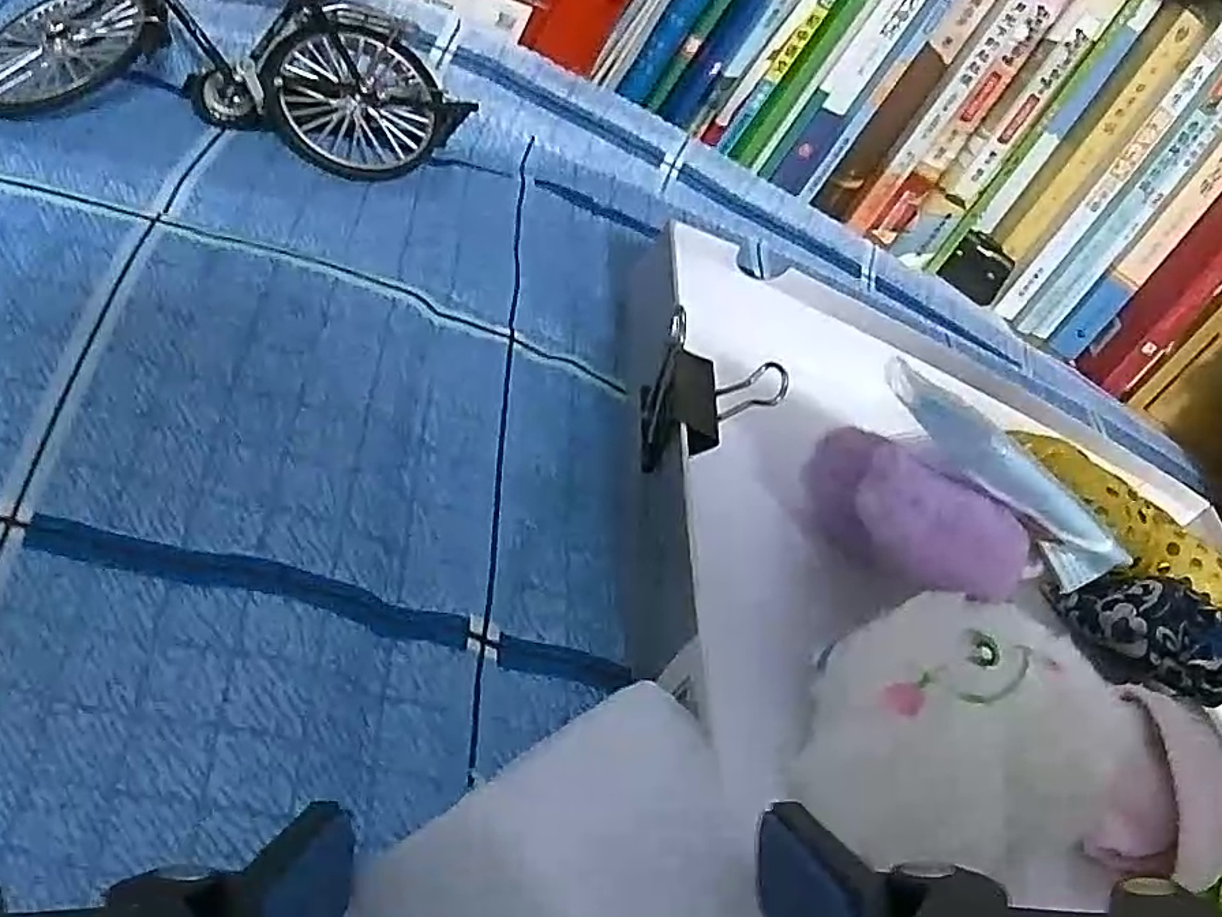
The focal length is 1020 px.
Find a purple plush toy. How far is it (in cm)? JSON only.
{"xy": [883, 509], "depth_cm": 25.1}
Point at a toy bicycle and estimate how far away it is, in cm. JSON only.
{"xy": [330, 78], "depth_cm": 31.7}
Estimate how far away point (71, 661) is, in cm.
17.9
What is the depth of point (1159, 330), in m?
0.488
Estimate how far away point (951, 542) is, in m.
0.247
